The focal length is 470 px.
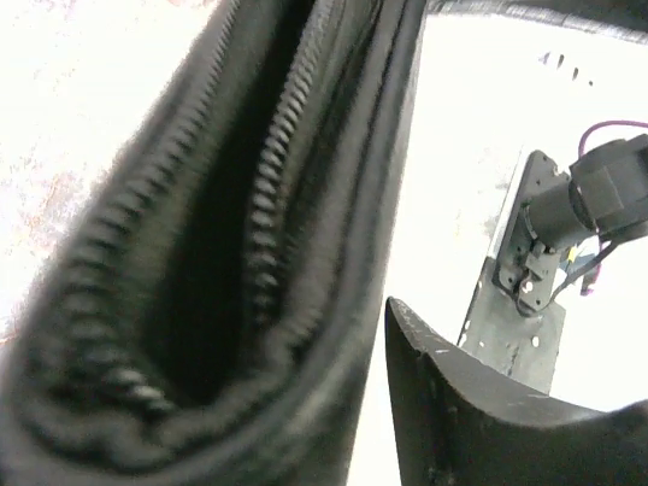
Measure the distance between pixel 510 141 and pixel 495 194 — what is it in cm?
8.6

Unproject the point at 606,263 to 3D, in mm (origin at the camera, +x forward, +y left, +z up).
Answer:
(563, -340, -25)

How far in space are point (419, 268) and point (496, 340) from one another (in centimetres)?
10.3

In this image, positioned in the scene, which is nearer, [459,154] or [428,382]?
[428,382]

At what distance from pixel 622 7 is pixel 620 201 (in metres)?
0.346

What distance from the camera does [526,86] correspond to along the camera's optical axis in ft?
1.998

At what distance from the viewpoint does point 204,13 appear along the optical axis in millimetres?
417

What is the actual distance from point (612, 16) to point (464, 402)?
0.093 m

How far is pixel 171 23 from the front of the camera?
0.399 metres

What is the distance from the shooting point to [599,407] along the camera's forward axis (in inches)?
18.76

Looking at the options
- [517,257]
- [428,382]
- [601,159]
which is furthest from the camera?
[517,257]

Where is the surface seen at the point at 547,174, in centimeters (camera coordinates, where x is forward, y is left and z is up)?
(54.7, -26.0, 8.0)

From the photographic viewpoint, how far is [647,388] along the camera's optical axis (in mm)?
521

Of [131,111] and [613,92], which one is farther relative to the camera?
[613,92]

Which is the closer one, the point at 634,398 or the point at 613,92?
the point at 634,398

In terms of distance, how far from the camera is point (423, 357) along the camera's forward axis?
3.83 inches

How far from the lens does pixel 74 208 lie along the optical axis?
12.49 inches

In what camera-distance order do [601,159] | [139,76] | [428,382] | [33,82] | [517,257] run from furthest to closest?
[517,257] → [601,159] → [139,76] → [33,82] → [428,382]

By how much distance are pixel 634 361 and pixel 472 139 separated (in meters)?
0.311

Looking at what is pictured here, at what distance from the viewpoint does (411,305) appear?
415 millimetres

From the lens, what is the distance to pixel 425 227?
0.453 metres

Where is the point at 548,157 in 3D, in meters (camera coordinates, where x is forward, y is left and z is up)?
(0.561, -0.268, 0.102)

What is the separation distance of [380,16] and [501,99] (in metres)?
0.533
